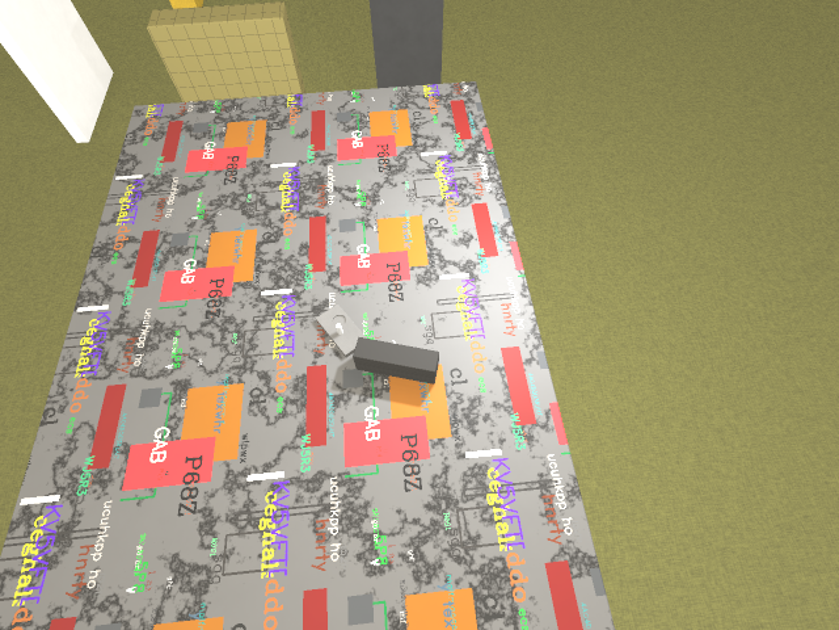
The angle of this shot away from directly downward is 30°.
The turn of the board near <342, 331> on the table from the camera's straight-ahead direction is 38°.
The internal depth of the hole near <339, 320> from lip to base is 3mm.
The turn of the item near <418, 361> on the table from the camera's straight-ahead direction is 77°.
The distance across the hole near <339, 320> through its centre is 26mm.
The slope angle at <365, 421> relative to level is 0°.
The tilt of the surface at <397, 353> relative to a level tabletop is 0°.
